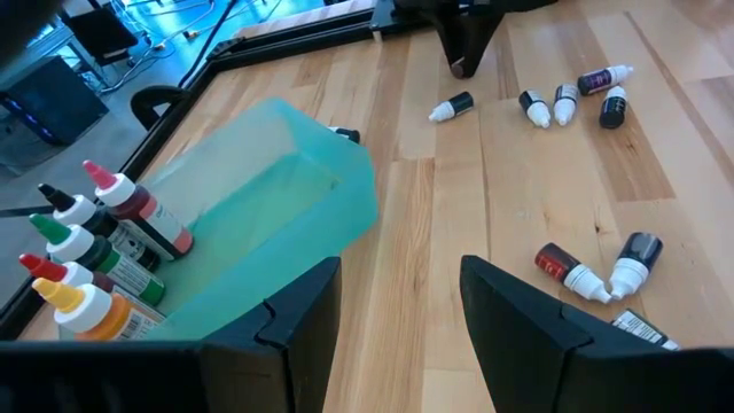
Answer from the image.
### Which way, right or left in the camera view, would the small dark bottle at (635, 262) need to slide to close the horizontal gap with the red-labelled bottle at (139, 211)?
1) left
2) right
1)

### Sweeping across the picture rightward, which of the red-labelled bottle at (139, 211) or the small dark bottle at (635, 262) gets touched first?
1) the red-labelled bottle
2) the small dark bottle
1)

